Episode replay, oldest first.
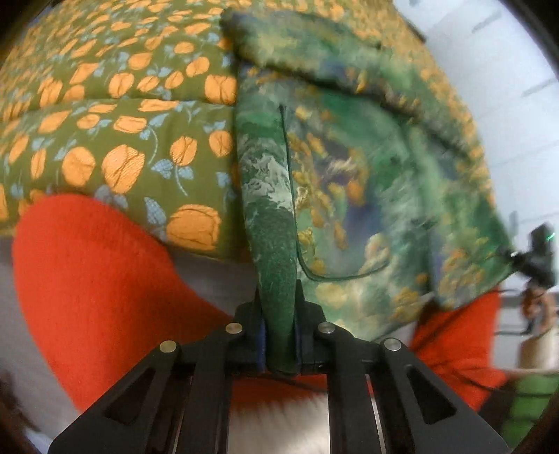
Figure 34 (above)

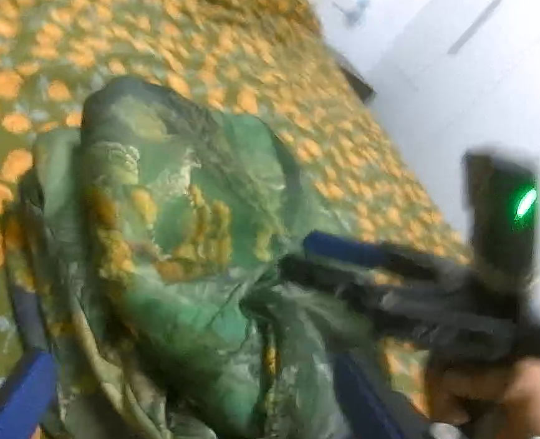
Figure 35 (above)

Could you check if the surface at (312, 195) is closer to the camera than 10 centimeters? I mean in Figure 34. No.
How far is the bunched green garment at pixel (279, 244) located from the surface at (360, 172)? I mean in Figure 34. 14.4 centimeters.
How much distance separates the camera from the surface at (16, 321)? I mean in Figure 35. 17.8 centimeters.
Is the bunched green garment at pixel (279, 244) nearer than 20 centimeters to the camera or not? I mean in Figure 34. Yes.
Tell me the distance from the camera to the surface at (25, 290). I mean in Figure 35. 18.0 centimeters.
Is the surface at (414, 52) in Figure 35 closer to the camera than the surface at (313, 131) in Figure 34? No.
